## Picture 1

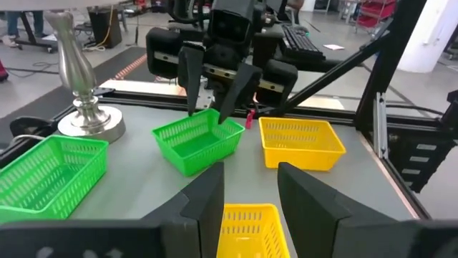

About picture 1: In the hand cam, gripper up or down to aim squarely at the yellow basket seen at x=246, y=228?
down
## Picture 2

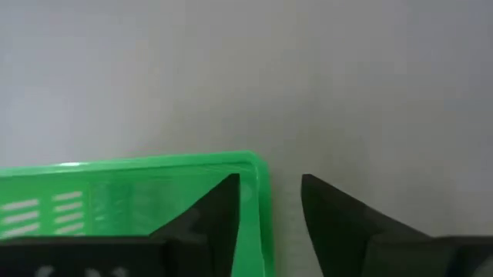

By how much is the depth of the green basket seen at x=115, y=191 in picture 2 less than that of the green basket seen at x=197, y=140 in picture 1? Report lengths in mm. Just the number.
350
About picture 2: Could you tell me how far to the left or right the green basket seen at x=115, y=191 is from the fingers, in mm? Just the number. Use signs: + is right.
-100
